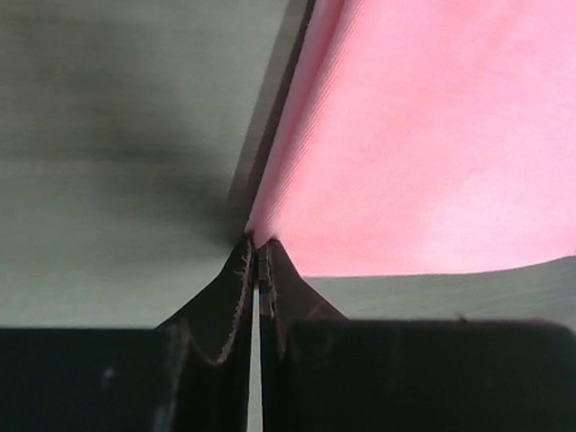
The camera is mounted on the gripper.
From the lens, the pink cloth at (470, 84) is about 14.4 centimeters away.
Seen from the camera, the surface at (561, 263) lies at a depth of 26.5 centimeters.
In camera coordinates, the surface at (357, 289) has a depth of 19.1 centimeters.
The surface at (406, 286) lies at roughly 20.6 centimeters from the camera.
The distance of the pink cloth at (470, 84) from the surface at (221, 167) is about 7.7 centimeters.
